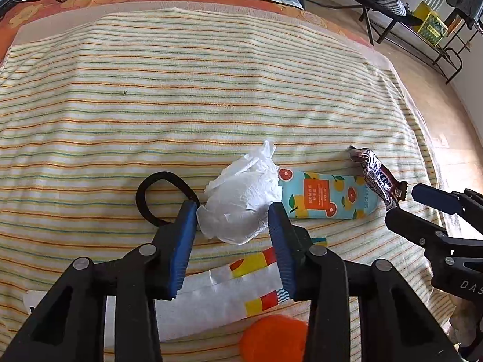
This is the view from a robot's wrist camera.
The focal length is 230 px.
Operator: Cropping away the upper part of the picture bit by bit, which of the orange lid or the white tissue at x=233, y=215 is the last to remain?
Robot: The orange lid.
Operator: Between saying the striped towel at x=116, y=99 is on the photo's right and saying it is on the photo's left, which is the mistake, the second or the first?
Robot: The first.
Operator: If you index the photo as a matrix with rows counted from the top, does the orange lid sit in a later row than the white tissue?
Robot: Yes.
